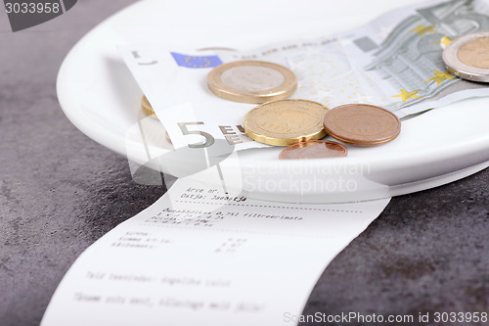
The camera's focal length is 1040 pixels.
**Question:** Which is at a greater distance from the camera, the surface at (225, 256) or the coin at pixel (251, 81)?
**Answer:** coin at pixel (251, 81)

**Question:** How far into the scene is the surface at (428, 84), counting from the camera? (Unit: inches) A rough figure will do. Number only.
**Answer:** 10

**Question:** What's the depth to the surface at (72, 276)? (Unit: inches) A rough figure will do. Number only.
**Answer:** 8

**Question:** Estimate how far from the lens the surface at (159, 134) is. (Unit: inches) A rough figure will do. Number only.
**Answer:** 10

